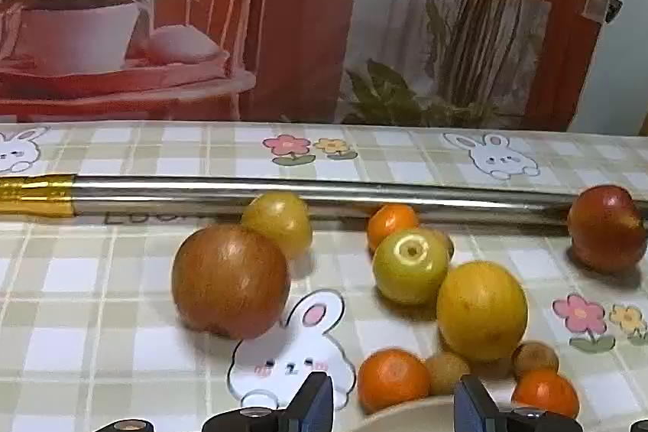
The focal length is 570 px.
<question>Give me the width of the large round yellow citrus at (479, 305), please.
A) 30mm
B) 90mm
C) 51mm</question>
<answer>C)</answer>
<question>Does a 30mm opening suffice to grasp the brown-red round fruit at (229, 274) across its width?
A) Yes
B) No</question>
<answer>B)</answer>
